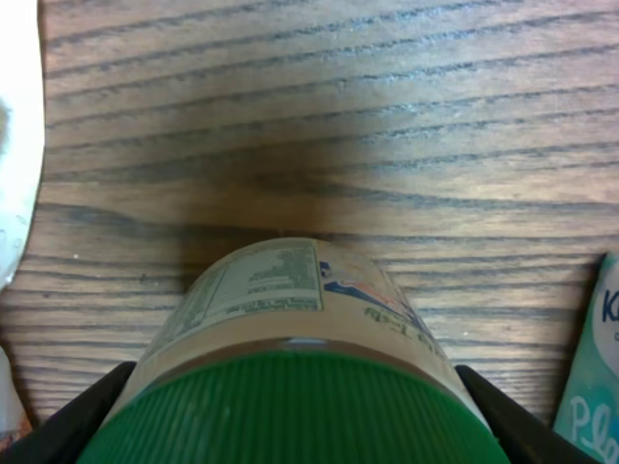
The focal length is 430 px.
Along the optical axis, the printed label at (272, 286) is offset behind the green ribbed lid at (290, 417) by 1.1 in.
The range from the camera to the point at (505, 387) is 5.0 in.
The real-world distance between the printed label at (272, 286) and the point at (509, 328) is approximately 3.1 in.
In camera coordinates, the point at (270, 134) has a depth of 4.3 in.
